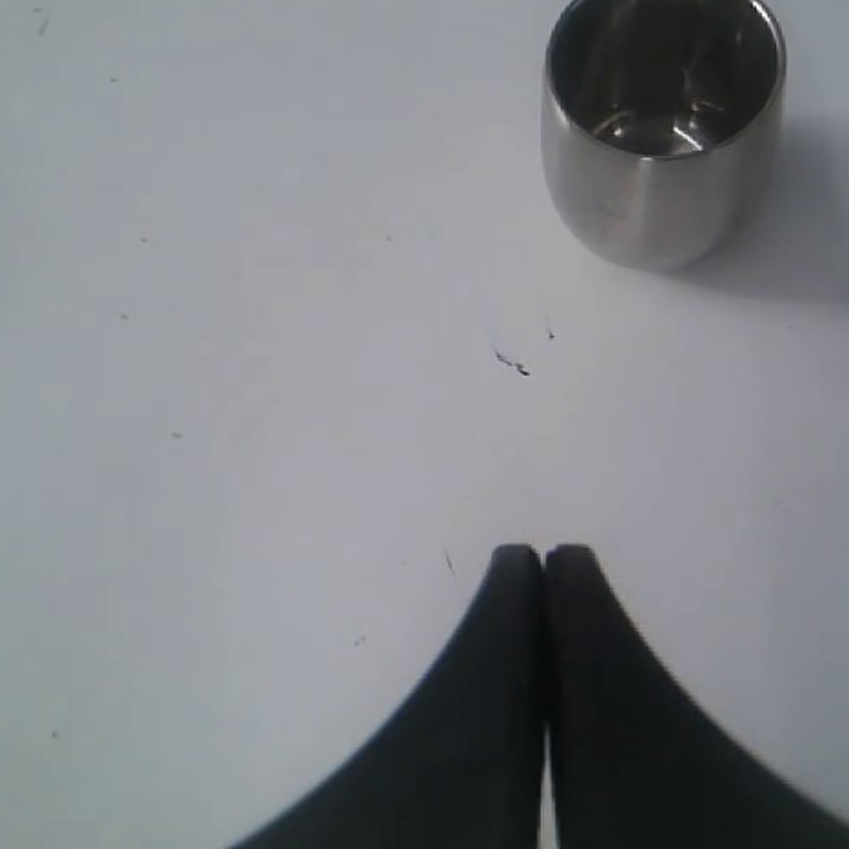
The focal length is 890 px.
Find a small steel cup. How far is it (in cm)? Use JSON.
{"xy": [666, 68], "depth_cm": 29.8}
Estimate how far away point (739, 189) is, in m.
0.269
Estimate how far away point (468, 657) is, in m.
0.087
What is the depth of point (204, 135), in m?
0.361
